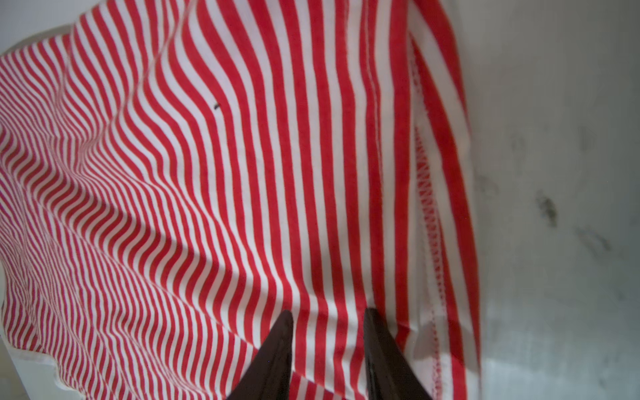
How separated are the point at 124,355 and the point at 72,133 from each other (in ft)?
0.53

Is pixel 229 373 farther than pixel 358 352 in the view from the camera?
Yes

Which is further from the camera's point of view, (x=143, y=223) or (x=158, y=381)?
(x=158, y=381)

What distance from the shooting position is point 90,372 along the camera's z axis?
20.6 cm

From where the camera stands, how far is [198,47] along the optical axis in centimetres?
9.0

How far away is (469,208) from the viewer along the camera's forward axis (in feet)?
0.23

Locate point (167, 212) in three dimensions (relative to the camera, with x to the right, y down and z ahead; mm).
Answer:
(-91, 10, 127)

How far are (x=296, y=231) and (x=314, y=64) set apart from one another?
61 mm

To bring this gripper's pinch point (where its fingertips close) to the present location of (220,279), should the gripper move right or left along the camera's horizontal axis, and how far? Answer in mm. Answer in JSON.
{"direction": "left", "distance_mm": 58}

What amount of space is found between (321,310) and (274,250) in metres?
0.03

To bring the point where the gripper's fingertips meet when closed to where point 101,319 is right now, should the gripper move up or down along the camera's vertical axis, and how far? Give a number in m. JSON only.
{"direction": "down", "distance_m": 0.046}

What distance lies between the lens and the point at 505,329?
2.99 inches

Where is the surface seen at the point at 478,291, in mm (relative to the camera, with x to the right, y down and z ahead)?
(52, 31, 76)

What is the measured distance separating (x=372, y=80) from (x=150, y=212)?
0.14m

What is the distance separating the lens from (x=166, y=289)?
13.8 centimetres

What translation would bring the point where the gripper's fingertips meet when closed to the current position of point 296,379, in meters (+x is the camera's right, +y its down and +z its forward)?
(-0.015, 0.037, 0.018)

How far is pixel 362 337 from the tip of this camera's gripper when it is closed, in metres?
0.02

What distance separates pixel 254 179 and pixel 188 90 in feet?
0.15

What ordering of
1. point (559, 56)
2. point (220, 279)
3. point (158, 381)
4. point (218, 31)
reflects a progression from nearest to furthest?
point (559, 56) < point (218, 31) < point (220, 279) < point (158, 381)

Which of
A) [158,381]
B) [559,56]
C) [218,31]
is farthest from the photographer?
[158,381]

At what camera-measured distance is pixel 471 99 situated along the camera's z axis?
0.07 meters

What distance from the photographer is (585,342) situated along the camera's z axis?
7.0 cm

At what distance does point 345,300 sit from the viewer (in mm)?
94

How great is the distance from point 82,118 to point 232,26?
0.13 meters

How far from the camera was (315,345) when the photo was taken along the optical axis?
102 mm

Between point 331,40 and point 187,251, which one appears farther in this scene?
point 187,251

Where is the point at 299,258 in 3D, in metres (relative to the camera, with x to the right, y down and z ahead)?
(-0.012, 0.027, 0.100)
